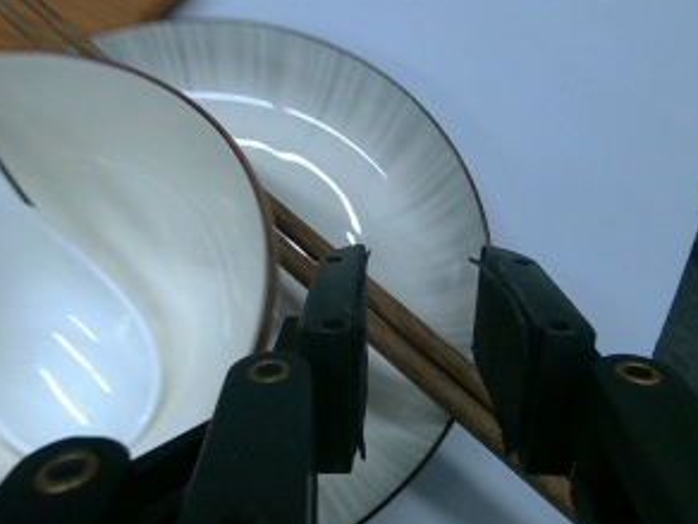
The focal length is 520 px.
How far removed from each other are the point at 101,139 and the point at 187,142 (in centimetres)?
2.7

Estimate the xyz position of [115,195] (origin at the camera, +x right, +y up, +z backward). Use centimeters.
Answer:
(-6.7, 1.9, -15.5)

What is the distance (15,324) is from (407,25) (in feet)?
0.636

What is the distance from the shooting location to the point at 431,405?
14.8cm

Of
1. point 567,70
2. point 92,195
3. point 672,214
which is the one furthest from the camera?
point 567,70

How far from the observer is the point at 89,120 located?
0.451 ft

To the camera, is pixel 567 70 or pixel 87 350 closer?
pixel 87 350

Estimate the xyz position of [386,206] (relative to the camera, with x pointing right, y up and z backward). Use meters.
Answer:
(0.013, 0.019, -0.183)

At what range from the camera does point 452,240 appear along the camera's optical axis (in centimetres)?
17.1

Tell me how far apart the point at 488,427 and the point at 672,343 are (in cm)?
98.9

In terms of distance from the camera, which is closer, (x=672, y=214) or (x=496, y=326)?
(x=496, y=326)

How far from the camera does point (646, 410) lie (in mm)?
60

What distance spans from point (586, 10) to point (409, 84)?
0.346 ft

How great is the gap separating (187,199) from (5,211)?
4.2cm

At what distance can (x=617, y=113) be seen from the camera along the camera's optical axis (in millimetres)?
225

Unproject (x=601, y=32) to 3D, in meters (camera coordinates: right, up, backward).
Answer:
(0.122, 0.110, -0.244)

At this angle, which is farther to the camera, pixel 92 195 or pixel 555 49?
pixel 555 49

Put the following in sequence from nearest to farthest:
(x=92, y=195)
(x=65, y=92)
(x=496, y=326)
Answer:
(x=496, y=326) < (x=65, y=92) < (x=92, y=195)

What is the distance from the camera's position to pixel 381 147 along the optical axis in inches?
7.34

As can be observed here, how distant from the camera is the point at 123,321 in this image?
0.140 meters

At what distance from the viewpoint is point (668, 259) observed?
19.9 centimetres

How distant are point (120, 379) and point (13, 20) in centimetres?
16.8

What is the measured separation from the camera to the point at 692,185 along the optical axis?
0.213m
